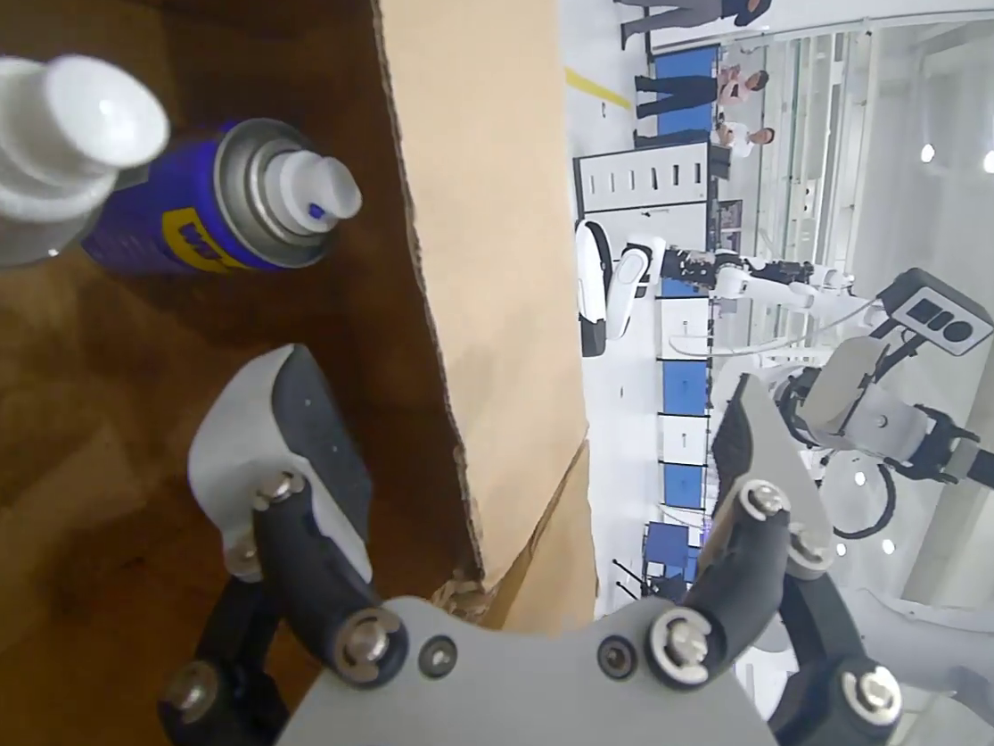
To reach the blue spray can at pixel (239, 198) in this image, which way should the box at pixel (318, 8) go vertically? down
In the image, is the white pump cap at pixel (310, 191) up or down from the box at pixel (318, 8)? down
In this wrist-camera image, is the blue spray can at pixel (239, 198) closer to the camera than the box at pixel (318, 8) or farther from it? closer
